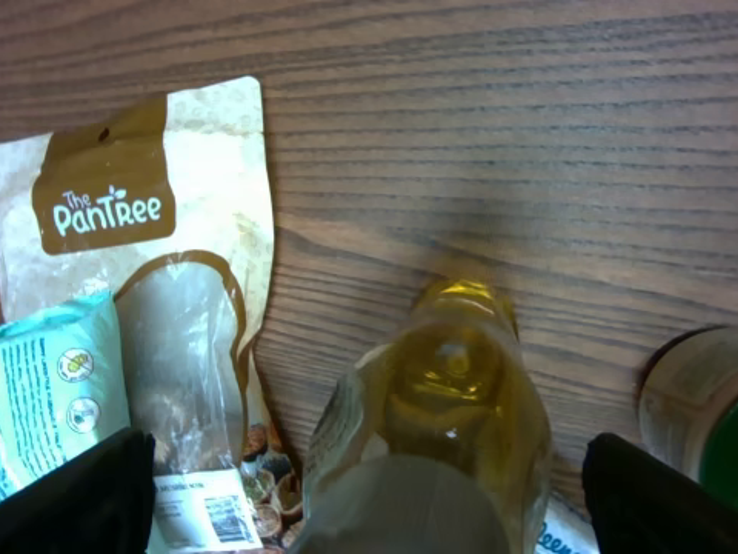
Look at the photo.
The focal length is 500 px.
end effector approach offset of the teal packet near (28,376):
3.2in.
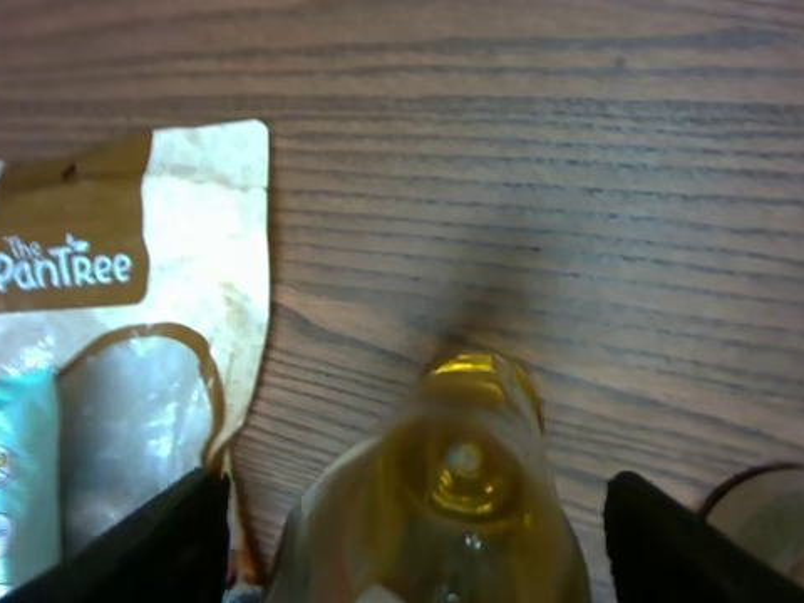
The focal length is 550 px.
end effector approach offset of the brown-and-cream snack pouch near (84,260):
4.3in.
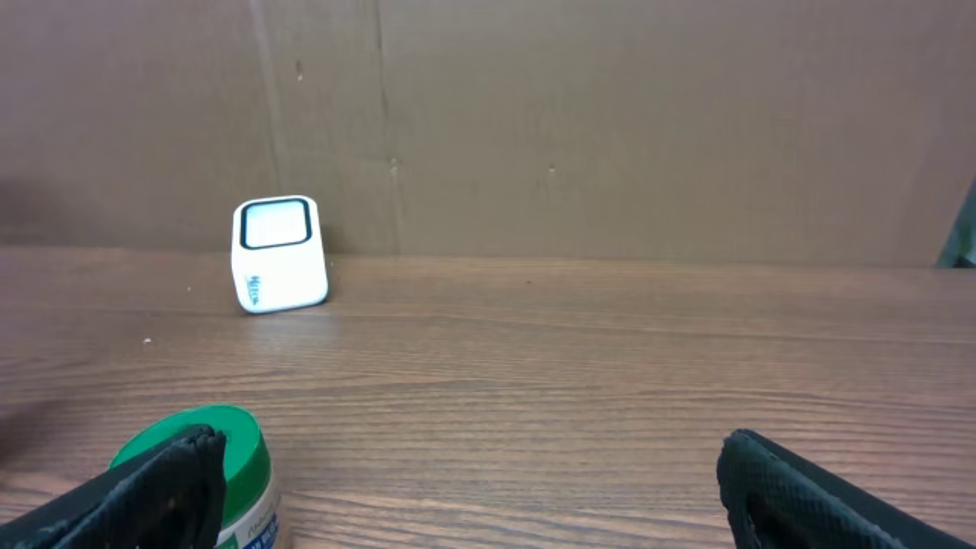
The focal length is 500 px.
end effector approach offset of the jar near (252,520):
3.5in.
